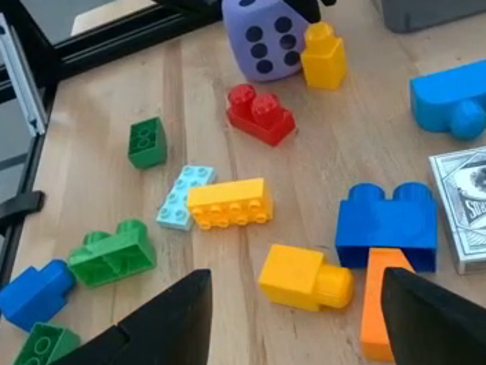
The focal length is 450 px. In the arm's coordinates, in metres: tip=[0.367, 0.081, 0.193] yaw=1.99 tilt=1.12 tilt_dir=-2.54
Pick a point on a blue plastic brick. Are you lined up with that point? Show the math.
Blue plastic brick: at (380, 222)
Where the gripper would land if lowered straight down: below the image
Offset right in the image ≈ 0.025 m
Offset up in the image ≈ 0.131 m
Image right, in the arm's axes = (cos(yaw), sin(yaw)) = (cos(1.99), sin(1.99)) = (-0.407, 0.913)
Image up, in the arm's axes = (-sin(yaw), cos(yaw)) = (-0.913, -0.407)
Move = offset right · image right + offset up · image up = 0.025 · (-0.407, 0.913) + 0.131 · (-0.913, -0.407) = (-0.130, -0.030) m
New position = tip + move = (0.367, 0.081) + (-0.130, -0.030) = (0.237, 0.051) m
Length of the move = √((-0.130)² + (-0.030)²) = 0.133 m
Lined up (within 0.02 m)? 0.133 ≥ 0.02, so no
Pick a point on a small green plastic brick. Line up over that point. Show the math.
Small green plastic brick: at (110, 256)
Where the gripper would land if lowered straight down: below the image
Offset right in the image ≈ -0.184 m
Offset up in the image ≈ 0.149 m
Image right, in the arm's axes = (cos(yaw), sin(yaw)) = (cos(1.99), sin(1.99)) = (-0.407, 0.913)
Image up, in the arm's axes = (-sin(yaw), cos(yaw)) = (-0.913, -0.407)
Move = offset right · image right + offset up · image up = -0.184 · (-0.407, 0.913) + 0.149 · (-0.913, -0.407) = (-0.061, -0.229) m
New position = tip + move = (0.367, 0.081) + (-0.061, -0.229) = (0.306, -0.148) m
Length of the move = √((-0.061)² + (-0.229)²) = 0.237 m
Lined up to begin with (within 0.02 m)? 0.237 ≥ 0.02, so no
